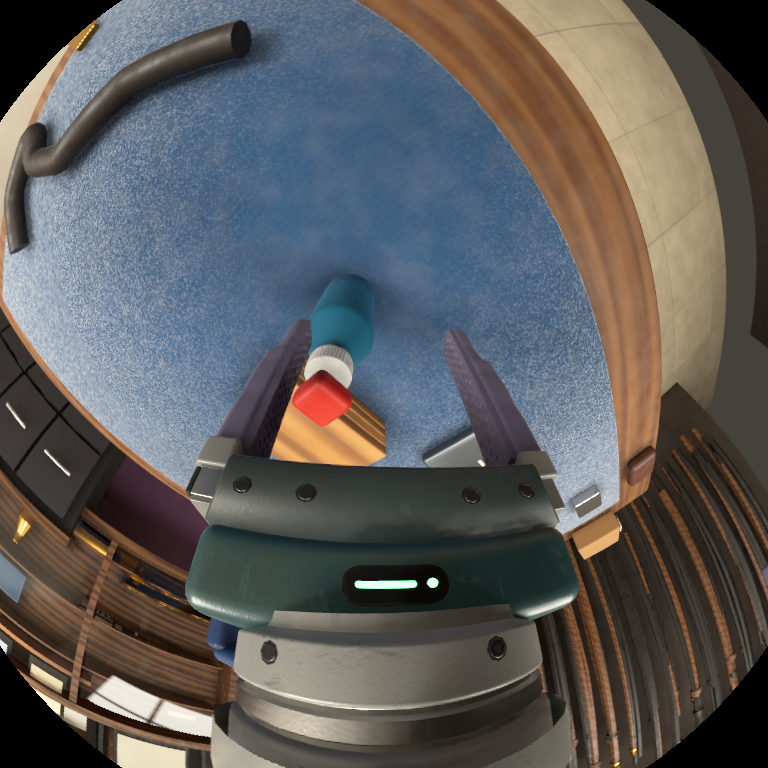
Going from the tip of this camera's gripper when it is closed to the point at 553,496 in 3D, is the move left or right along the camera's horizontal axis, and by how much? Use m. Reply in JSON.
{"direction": "right", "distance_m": 0.054}

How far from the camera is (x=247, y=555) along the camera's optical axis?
0.041m

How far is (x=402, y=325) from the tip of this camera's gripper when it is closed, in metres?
0.188

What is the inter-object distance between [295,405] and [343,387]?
3.0cm

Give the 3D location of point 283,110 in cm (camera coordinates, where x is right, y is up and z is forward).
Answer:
(-10.9, 29.7, 18.6)

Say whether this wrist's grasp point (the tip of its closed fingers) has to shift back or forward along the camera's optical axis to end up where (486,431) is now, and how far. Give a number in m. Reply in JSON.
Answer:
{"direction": "back", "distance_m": 0.065}

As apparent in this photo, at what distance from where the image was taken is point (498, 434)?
0.092 m

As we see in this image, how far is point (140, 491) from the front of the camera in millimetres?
1477

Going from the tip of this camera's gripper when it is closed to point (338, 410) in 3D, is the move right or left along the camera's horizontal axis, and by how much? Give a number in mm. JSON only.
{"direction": "left", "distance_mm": 23}

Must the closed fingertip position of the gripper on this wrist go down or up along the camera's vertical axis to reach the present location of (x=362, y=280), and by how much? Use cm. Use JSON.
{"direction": "up", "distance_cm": 8.7}

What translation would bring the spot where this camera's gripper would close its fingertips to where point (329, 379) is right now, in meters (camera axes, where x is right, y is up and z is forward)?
(-0.027, -0.026, -0.012)

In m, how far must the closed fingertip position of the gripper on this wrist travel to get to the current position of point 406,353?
0.207

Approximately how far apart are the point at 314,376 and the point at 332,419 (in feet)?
0.093

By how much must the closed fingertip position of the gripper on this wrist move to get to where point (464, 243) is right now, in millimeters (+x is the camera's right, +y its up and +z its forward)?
(96, 133, 121)

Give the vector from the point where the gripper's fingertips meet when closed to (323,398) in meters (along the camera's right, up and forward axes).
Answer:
(-0.031, -0.037, -0.013)

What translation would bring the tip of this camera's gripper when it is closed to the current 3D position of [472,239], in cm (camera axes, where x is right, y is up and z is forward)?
(10.5, 13.8, 11.8)

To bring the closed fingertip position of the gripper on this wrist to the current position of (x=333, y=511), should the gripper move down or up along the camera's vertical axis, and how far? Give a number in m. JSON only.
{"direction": "down", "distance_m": 0.055}

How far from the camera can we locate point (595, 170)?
0.223 m

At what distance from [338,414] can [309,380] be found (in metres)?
0.026

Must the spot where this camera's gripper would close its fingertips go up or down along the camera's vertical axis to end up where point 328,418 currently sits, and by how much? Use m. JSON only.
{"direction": "down", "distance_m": 0.049}
